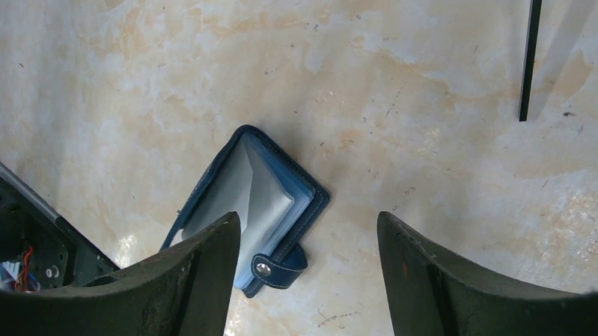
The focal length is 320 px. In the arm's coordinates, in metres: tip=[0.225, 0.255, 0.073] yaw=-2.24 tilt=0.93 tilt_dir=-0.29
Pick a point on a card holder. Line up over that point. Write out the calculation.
Card holder: at (254, 183)
Spot straight below the gripper: (353, 205)
Gap right in the picture ≈ -0.061 m
Gap up in the picture ≈ 0.012 m
Picture right, in the arm's axes = (cos(yaw), sin(yaw)) = (cos(-2.24), sin(-2.24)) = (-0.620, -0.784)
Picture up, in the arm's axes = (-sin(yaw), cos(yaw)) = (0.784, -0.620)
Move = gap right × picture right + gap up × picture up = -0.061 × (-0.620, -0.784) + 0.012 × (0.784, -0.620) = (0.047, 0.040) m
Target = tip + move = (0.225, 0.255) + (0.047, 0.040) = (0.272, 0.295) m
Length of the move = √(0.047² + 0.040²) = 0.062 m
Lined up before moving (within 0.02 m)? 0.062 ≥ 0.02, so no
